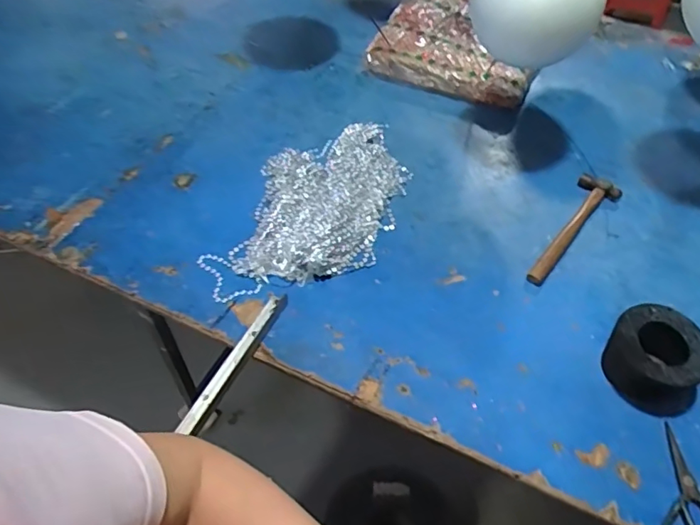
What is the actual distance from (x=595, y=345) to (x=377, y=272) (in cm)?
33.9

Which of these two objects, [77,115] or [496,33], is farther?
[77,115]

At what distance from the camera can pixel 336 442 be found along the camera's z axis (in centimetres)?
146.8

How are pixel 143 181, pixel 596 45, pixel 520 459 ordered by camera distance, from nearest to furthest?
pixel 520 459 → pixel 143 181 → pixel 596 45

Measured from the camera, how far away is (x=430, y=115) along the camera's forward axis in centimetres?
110.2

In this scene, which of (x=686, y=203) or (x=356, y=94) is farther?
(x=356, y=94)

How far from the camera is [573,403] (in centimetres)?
71.1

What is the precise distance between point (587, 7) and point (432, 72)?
362 millimetres

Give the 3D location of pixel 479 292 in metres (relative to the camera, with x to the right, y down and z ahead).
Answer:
(0.199, 0.047, 0.817)

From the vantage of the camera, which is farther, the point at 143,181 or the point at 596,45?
the point at 596,45

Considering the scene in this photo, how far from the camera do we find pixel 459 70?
112.2 centimetres

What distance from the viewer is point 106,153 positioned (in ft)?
3.454

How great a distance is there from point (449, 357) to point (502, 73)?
0.669 m

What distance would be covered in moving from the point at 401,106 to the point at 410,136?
9.6 cm

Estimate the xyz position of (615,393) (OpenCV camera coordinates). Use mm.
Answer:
(360, 177, 716)

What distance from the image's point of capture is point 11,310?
2024 millimetres

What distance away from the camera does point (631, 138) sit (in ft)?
3.536

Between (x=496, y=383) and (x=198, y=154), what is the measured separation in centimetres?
71.5

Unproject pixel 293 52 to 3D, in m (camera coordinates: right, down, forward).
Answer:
(-0.141, -0.522, 1.314)

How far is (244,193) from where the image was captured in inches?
38.18

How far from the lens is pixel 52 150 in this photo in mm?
1072

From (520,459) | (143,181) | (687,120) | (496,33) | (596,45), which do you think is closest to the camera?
(520,459)

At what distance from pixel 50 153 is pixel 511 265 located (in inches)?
36.07
